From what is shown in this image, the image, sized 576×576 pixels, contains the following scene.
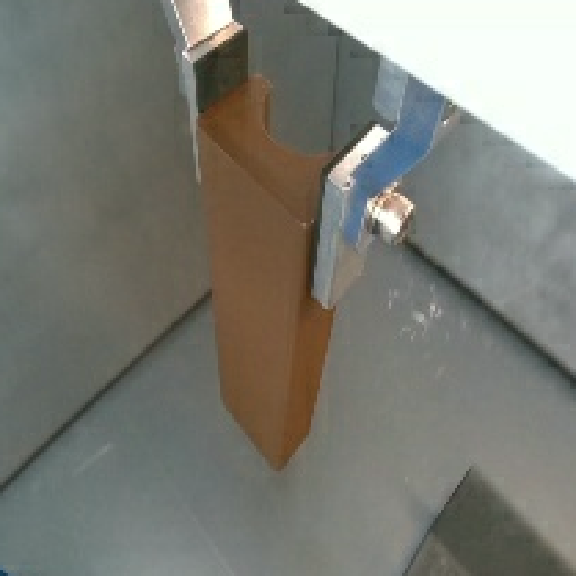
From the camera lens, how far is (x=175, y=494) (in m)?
0.28

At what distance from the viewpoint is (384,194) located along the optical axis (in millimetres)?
109

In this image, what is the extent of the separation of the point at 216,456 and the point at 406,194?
0.23m

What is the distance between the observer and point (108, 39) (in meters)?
0.30

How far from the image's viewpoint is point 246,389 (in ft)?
0.67

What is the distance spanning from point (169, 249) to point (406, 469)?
0.690 ft

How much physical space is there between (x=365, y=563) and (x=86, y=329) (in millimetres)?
220

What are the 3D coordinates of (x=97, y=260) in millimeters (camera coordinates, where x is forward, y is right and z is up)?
(297, -135, 15)

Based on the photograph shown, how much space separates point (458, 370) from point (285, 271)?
0.826 ft

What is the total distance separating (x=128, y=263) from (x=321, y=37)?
0.798ft

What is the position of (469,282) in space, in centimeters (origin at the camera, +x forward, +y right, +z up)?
(36.4, 14.8, 0.3)

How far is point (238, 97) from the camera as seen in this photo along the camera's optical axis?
0.447 ft

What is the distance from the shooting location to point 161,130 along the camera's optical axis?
32.2 cm

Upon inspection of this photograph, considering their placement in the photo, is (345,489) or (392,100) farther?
(345,489)

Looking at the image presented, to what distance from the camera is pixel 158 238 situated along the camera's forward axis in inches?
12.70

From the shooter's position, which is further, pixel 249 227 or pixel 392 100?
pixel 249 227

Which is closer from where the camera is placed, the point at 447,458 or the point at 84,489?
the point at 84,489

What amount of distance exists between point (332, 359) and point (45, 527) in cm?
21.7

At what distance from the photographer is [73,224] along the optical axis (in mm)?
286

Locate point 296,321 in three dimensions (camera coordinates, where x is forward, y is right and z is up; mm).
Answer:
(143, 3, -8)

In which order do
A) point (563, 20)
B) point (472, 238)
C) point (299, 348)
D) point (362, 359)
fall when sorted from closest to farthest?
point (563, 20) → point (299, 348) → point (362, 359) → point (472, 238)

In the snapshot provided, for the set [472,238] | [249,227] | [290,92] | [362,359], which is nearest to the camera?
[249,227]

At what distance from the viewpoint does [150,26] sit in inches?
12.42
